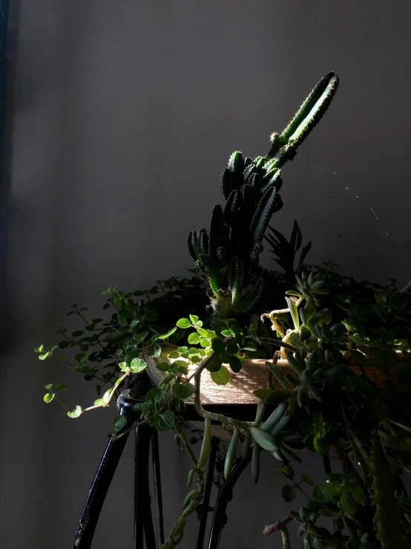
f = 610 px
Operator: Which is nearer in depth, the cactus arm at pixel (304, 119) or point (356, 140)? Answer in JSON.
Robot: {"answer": "cactus arm at pixel (304, 119)"}
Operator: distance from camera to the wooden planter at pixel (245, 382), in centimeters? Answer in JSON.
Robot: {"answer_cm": 66}
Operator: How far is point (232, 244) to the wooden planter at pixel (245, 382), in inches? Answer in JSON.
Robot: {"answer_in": 8}
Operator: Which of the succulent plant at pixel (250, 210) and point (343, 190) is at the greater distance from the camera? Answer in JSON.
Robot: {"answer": "point (343, 190)"}
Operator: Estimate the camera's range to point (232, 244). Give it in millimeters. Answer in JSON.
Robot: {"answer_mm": 779}
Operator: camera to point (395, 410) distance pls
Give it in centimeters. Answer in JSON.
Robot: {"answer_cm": 58}
